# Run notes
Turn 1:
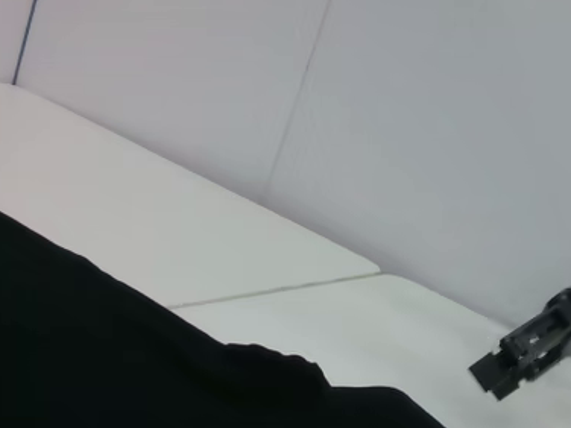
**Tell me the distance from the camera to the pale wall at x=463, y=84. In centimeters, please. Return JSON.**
{"estimate_cm": 87.2}

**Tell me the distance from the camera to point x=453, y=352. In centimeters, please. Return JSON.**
{"estimate_cm": 73.4}

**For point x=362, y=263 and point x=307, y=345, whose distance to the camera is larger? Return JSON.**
{"estimate": "point x=362, y=263"}

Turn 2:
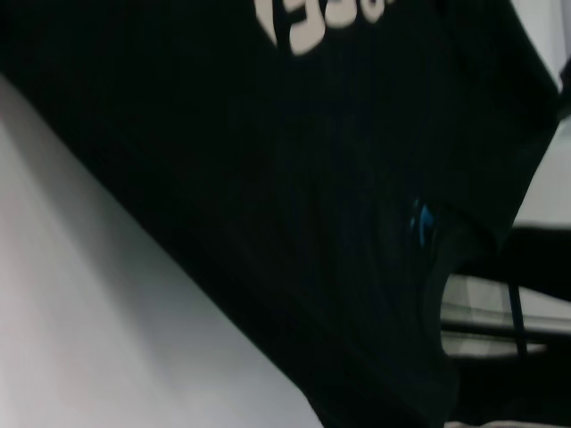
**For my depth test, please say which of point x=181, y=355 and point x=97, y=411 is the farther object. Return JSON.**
{"estimate": "point x=181, y=355"}

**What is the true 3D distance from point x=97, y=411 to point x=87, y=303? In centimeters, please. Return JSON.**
{"estimate_cm": 3.4}

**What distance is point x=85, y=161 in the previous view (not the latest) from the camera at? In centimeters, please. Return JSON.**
{"estimate_cm": 91.0}

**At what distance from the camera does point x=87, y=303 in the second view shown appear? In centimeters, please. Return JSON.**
{"estimate_cm": 16.8}

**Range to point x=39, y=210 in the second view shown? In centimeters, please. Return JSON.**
{"estimate_cm": 15.8}

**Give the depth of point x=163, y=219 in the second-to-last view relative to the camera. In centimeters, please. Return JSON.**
{"estimate_cm": 81.3}

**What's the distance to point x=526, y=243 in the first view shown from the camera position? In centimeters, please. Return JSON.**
{"estimate_cm": 85.3}

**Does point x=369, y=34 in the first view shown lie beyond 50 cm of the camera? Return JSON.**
{"estimate": true}

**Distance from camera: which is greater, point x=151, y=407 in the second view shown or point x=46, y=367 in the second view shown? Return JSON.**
{"estimate": "point x=151, y=407 in the second view shown"}

